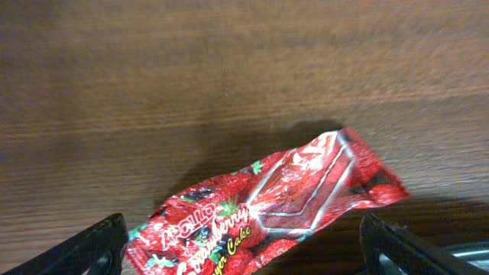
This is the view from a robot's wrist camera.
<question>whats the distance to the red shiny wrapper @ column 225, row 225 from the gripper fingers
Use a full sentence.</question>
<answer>Distance from the claw tips to the red shiny wrapper @ column 225, row 225 is estimated at 1.4 inches.</answer>
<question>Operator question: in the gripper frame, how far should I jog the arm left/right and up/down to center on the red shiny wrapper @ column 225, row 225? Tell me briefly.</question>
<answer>Go 0.4 inches left and 0.9 inches down.</answer>
